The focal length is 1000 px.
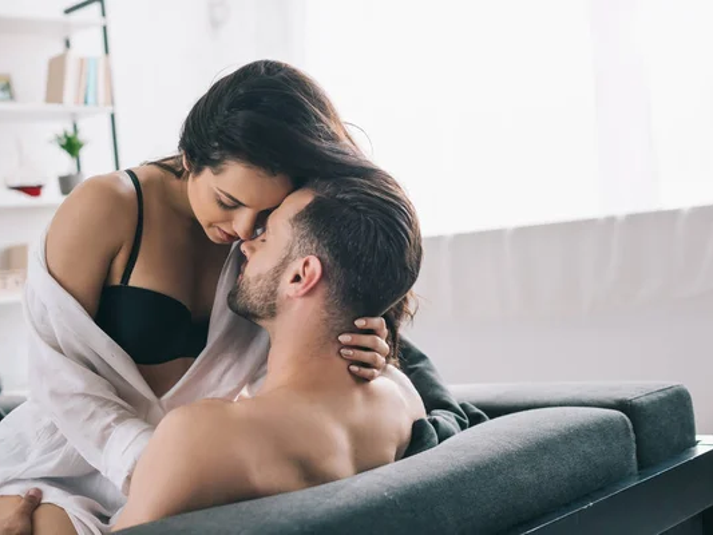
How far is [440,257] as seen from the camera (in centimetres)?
416

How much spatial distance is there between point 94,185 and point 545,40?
2.52 metres

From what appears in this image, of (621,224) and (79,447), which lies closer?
(79,447)

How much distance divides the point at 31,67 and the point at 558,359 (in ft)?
8.92

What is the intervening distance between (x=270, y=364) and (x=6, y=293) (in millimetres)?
3133

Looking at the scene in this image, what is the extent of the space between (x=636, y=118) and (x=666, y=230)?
0.43m

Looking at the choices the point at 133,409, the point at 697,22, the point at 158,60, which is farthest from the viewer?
the point at 158,60

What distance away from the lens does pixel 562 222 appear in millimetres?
3774

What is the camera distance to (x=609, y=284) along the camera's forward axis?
366 cm

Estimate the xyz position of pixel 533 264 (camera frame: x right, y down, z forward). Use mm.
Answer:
(681, -13, 3859)

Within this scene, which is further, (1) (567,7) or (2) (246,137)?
(1) (567,7)

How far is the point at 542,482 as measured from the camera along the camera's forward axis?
1412 mm

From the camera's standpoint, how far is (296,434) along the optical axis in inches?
50.7

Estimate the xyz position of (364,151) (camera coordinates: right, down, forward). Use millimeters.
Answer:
(14, -203, 1747)

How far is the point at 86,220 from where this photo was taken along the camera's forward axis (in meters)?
1.73

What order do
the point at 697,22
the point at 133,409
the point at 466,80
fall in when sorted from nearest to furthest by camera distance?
the point at 133,409 → the point at 697,22 → the point at 466,80

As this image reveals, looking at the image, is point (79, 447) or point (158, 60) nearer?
point (79, 447)

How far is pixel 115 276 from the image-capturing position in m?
1.79

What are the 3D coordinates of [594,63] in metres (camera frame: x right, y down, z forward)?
(0.88, -0.75, 3.70)

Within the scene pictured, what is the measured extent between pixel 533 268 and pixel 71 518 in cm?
256

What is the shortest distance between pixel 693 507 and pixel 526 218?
7.47ft

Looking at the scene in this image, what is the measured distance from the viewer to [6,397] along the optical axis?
2.35 meters

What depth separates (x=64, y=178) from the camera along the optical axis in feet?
14.3
